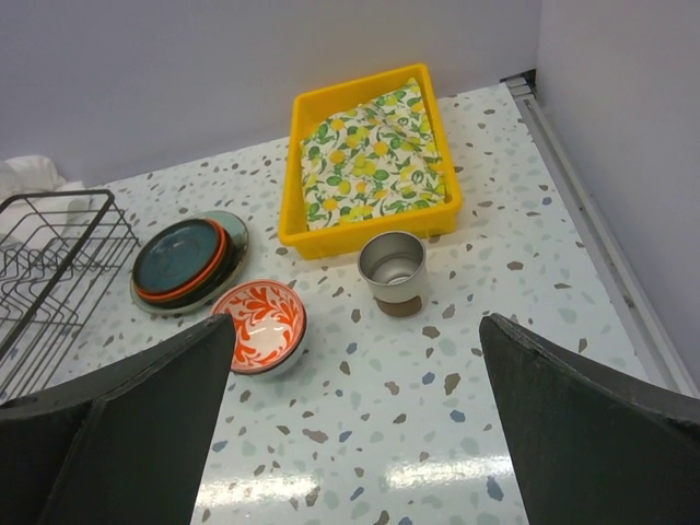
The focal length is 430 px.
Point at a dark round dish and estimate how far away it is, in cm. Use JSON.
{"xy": [181, 252], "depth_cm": 64.4}
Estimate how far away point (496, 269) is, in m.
0.536
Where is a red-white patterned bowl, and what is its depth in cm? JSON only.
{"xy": [268, 312], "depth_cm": 53.5}
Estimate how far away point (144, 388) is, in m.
0.088
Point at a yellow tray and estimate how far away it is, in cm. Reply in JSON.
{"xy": [314, 106], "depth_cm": 80.3}
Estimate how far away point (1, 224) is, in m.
0.845
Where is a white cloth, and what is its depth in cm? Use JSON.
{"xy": [33, 174], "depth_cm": 88.4}
